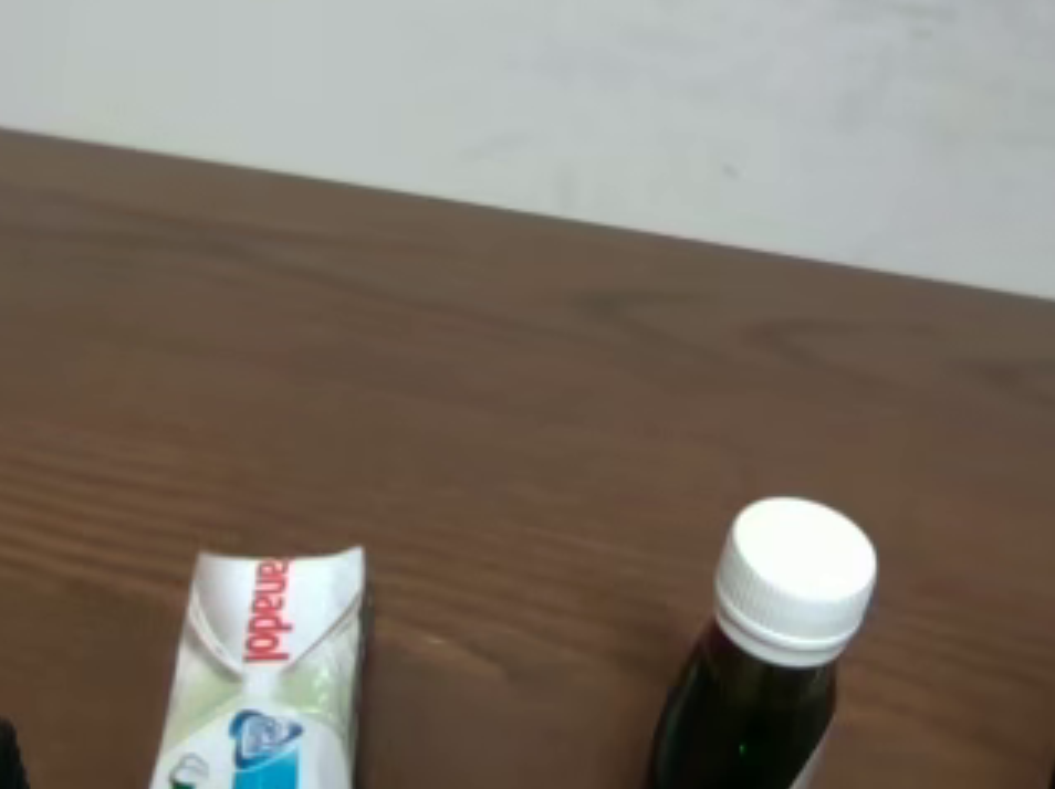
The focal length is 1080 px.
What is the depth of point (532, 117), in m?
0.614
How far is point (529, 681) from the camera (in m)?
0.328
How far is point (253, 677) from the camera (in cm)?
27.3
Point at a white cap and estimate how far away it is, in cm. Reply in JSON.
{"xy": [797, 558], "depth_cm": 21.3}
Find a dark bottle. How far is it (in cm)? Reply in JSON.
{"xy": [748, 714], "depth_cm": 22.0}
